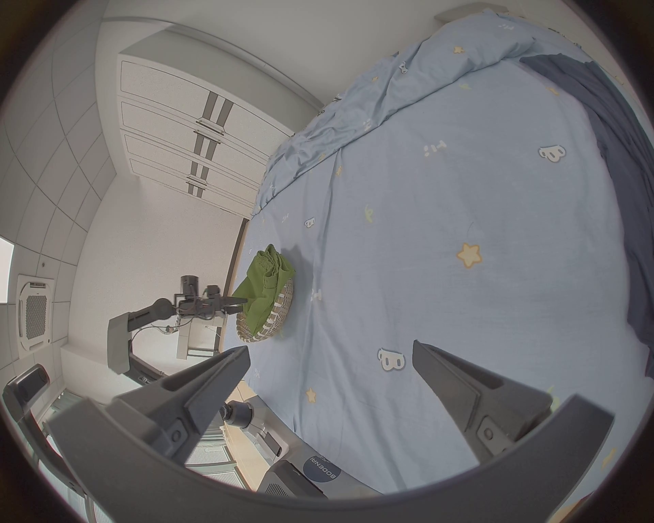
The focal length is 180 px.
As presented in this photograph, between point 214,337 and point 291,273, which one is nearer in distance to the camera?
point 291,273

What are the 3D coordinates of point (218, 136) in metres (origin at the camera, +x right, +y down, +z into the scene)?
(-0.831, -0.972, 1.045)

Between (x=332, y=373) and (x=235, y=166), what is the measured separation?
1739 mm

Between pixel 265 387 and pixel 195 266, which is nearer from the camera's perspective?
pixel 265 387

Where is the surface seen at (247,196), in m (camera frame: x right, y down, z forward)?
(-0.900, -0.744, 1.845)

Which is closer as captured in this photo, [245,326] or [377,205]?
[377,205]

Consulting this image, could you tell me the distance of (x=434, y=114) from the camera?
0.992 ft

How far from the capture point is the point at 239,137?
1.078m

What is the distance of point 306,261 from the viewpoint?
1.671ft

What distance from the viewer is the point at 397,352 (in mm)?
251

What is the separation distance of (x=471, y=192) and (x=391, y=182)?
6.90 inches

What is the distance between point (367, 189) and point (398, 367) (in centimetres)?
38.3

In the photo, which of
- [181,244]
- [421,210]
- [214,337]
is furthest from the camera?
[214,337]

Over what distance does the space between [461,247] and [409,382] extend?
217 millimetres

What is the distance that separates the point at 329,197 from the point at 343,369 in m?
0.456

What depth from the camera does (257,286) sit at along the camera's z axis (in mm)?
584

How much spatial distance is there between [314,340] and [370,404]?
7.40 inches

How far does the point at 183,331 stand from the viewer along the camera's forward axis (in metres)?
2.313

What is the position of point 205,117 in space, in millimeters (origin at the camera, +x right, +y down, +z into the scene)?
(-853, -1029, 871)

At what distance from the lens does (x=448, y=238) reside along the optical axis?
242 millimetres

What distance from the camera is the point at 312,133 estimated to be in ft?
2.185

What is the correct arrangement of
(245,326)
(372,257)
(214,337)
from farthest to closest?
1. (214,337)
2. (245,326)
3. (372,257)

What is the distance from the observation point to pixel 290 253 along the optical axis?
0.602 meters
